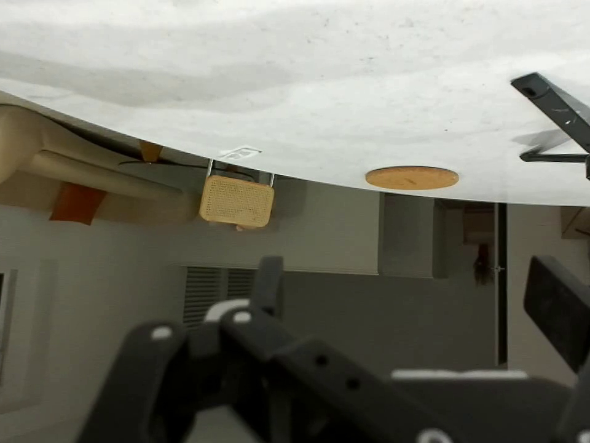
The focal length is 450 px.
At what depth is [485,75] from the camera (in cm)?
45.2

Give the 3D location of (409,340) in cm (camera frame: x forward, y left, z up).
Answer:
(632.7, -162.9, -169.1)

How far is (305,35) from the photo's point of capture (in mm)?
396

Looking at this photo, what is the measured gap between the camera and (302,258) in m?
6.148

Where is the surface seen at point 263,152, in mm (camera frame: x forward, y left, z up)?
(818, 55, 125)

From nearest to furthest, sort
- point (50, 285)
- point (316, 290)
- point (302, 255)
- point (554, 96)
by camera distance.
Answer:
point (554, 96) < point (50, 285) < point (302, 255) < point (316, 290)

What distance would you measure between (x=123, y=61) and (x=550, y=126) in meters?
0.535

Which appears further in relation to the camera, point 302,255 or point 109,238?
point 302,255

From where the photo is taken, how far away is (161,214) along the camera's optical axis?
4898 mm

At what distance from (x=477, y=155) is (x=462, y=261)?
20.554ft

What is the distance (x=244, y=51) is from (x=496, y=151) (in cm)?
47.5

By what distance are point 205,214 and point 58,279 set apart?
9.730 ft

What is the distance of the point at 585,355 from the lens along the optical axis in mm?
124

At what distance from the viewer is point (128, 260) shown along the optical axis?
5.376 meters

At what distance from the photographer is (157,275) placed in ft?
18.453

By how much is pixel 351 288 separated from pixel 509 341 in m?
2.448

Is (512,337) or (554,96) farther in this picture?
(512,337)

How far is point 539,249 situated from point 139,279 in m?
4.652

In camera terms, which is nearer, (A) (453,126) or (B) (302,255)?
(A) (453,126)

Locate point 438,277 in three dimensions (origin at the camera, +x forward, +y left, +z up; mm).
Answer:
(6594, -2131, -836)

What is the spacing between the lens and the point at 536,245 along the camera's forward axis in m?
4.985

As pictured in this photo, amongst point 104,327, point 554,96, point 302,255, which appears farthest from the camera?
point 302,255

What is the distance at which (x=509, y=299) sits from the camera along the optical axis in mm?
5134
